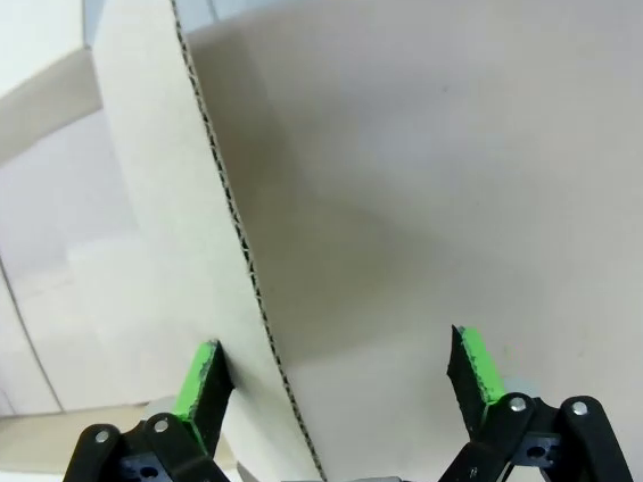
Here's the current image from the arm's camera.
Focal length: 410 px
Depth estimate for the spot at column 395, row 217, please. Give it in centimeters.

Approximately 29.7 cm.

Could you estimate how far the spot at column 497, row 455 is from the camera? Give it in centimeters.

It's 7.8 cm away.

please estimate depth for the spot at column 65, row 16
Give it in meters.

Estimated at 0.175 m.

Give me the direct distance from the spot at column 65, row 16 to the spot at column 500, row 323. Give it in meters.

Around 0.370 m.

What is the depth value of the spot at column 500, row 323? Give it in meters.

0.308 m or so.

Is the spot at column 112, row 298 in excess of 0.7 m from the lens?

No.

